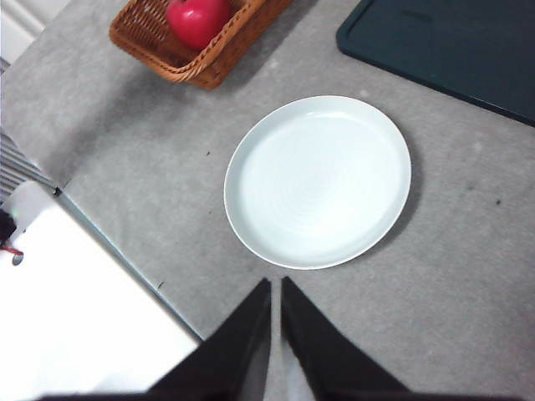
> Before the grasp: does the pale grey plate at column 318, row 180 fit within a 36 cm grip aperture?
Yep.
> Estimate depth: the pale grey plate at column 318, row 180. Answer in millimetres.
380 mm.
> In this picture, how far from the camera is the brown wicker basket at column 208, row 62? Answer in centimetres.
42.0 cm.
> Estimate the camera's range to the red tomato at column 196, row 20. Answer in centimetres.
45.6 cm.
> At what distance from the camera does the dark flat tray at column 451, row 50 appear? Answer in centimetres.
38.3 cm.
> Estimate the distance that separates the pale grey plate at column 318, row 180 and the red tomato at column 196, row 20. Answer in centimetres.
25.2 cm.
